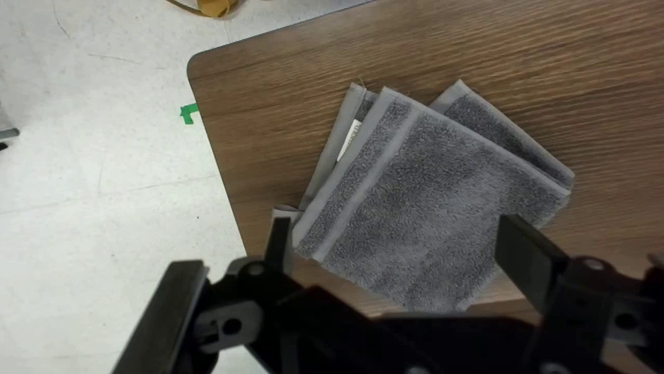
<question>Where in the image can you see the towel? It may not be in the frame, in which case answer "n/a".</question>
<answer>column 425, row 197</answer>
